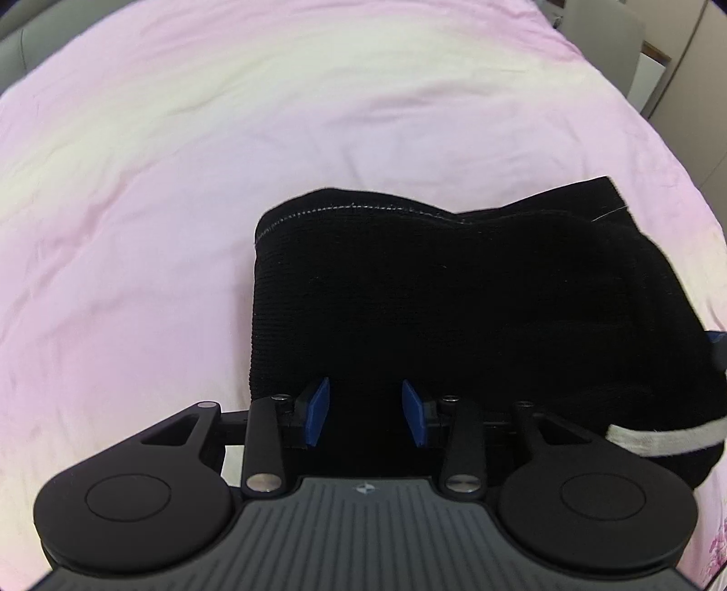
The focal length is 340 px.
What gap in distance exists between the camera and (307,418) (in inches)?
3.85

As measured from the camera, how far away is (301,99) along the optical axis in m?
0.299

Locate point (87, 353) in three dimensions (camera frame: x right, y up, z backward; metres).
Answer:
(-0.198, -0.038, -0.180)

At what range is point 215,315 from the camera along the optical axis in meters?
0.199

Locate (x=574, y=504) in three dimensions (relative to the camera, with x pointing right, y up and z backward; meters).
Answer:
(0.041, -0.040, -0.047)

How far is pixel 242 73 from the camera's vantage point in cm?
31.9

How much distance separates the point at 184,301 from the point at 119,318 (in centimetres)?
5.6

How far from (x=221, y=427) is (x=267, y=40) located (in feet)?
1.561

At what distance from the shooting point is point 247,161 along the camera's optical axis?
0.854 ft

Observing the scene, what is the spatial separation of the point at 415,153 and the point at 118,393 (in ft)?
0.975

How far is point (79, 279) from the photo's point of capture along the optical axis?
204mm

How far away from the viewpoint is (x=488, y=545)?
4.3 centimetres

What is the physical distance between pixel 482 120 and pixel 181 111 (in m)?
0.331

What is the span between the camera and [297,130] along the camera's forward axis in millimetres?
279

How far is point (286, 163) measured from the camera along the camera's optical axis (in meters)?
0.260

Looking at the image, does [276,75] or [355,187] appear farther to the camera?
[276,75]

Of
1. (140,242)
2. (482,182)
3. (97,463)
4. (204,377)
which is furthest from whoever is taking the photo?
(482,182)

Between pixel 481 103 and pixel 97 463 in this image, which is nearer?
pixel 97 463

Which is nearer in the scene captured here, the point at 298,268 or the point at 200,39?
the point at 298,268

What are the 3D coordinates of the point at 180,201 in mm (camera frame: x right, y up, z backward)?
(-151, 82, -240)

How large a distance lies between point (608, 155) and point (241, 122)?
419 millimetres

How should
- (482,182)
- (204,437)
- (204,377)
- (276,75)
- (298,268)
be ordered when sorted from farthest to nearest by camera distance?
(276,75) → (482,182) → (204,377) → (298,268) → (204,437)

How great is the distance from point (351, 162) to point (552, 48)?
0.612 meters
